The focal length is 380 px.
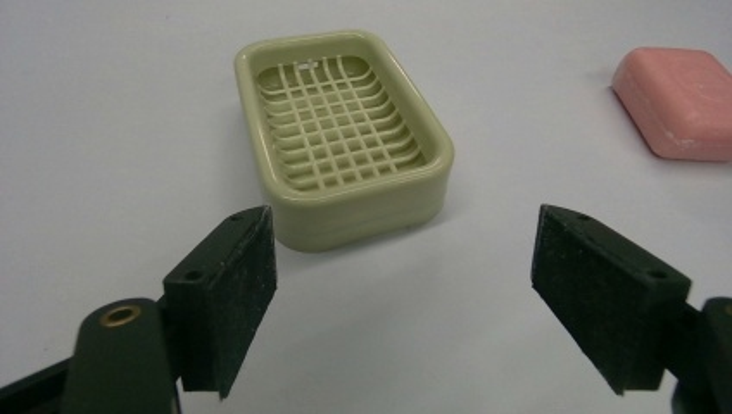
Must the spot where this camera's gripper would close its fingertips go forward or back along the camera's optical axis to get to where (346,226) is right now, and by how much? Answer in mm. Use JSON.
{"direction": "forward", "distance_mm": 46}

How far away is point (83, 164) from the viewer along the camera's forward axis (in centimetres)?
19.1

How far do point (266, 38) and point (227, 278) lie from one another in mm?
247

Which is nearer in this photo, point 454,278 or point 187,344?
point 187,344

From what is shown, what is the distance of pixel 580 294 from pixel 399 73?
15.2 cm

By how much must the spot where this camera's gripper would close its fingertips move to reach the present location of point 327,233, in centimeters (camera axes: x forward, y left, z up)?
(4.6, 2.6, -0.4)

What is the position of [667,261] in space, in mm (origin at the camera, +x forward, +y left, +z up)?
(172, -139, -25)

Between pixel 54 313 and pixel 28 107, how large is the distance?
0.14 meters

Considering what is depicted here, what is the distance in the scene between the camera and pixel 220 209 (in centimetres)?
17.9

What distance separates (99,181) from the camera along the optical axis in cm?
18.5

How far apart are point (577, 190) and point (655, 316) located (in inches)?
5.76

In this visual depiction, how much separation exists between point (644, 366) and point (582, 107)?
0.21m

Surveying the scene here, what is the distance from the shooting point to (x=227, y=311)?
7.2cm

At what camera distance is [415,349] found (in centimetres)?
14.3

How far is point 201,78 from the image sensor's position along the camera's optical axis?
0.24 meters

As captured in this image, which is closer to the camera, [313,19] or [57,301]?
[57,301]

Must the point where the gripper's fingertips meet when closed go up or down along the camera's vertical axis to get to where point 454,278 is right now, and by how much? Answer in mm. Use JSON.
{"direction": "down", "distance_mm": 23}

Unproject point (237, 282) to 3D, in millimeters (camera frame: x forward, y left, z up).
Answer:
(76, 26, -15)

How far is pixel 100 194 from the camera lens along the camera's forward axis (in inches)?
7.12

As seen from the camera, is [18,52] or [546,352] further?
[18,52]

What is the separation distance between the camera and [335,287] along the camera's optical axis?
15.7 centimetres

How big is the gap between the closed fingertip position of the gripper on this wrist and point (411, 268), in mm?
55

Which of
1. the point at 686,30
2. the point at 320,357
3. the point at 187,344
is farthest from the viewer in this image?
the point at 686,30

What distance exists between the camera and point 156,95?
0.746 ft

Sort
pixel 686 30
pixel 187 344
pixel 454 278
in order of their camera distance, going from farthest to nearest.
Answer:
1. pixel 686 30
2. pixel 454 278
3. pixel 187 344

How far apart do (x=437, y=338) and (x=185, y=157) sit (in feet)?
0.51

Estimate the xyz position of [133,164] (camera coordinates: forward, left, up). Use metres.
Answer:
(0.193, 0.120, 0.022)
